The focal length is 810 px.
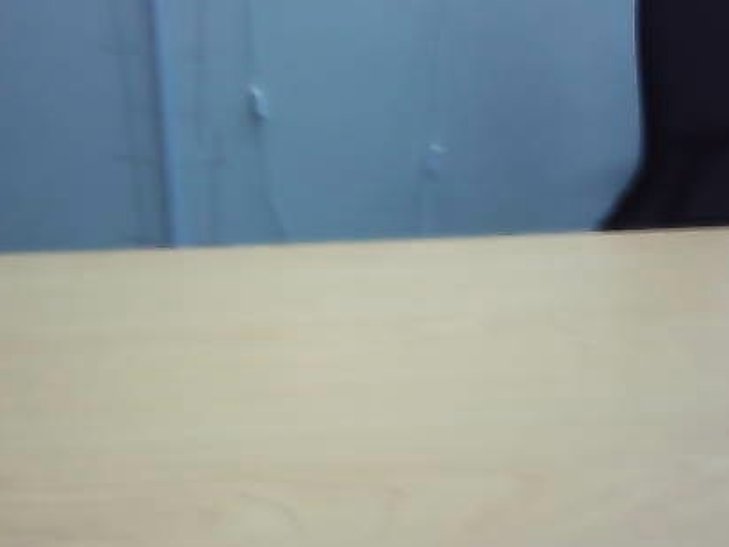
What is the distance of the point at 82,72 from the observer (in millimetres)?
1854

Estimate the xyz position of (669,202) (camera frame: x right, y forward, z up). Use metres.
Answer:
(0.602, 1.668, 0.139)

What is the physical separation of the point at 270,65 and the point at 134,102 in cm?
32.9

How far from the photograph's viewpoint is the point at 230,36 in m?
1.889

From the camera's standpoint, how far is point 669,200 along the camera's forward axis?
166.8cm

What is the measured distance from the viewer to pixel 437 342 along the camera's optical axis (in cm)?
56.8

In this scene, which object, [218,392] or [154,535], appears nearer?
[154,535]

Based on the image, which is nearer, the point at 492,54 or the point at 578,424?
the point at 578,424

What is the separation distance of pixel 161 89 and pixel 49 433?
157.7 cm

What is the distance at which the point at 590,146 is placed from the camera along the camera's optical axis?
214.4 centimetres

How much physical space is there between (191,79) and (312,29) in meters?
0.304

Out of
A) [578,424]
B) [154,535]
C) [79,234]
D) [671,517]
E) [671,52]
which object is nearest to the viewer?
[154,535]

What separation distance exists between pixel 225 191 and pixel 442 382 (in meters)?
1.584

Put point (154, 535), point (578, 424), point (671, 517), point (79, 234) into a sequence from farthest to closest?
point (79, 234), point (578, 424), point (671, 517), point (154, 535)

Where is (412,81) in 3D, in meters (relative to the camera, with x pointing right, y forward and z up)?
(0.114, 2.003, 0.463)

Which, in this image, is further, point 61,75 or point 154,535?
point 61,75

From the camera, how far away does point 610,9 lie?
202.4cm

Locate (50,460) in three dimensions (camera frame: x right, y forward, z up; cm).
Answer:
(-16.8, 41.9, -10.0)

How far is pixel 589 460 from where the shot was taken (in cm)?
44.2

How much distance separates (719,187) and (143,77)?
124.2cm

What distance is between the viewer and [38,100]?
6.091ft

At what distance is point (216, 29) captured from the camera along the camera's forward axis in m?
1.876

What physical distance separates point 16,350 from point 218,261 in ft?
0.698
